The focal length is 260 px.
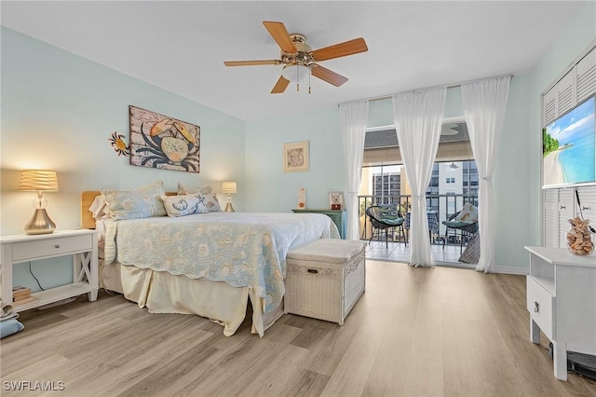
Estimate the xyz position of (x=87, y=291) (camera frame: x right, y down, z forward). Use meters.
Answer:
(-2.08, 0.91, 2.53)

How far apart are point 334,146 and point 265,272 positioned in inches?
123

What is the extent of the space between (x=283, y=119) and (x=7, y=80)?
3.62 metres

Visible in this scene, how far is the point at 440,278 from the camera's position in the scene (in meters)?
3.20

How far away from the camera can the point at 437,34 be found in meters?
2.48

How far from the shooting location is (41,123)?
2568 mm

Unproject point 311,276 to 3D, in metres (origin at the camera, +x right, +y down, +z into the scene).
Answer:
(0.11, 0.65, 2.14)

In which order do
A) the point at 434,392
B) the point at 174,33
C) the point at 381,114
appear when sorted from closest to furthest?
the point at 434,392, the point at 174,33, the point at 381,114

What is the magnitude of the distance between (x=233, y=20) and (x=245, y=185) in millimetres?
3494

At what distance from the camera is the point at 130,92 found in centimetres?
334

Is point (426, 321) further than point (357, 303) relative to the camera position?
No

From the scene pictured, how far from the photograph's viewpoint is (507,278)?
10.5 ft

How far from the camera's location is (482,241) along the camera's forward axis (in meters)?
3.52

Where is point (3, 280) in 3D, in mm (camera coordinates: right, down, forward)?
(-2280, 637, 1990)

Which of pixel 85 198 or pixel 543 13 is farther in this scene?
pixel 85 198

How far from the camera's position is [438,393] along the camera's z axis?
131 cm

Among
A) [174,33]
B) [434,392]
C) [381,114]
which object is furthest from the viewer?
[381,114]

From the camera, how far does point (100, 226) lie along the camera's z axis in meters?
2.78

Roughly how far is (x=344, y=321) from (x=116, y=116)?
3.50m

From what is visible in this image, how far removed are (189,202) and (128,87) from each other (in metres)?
1.70

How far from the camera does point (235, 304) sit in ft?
6.61

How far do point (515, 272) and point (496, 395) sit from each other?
9.25ft
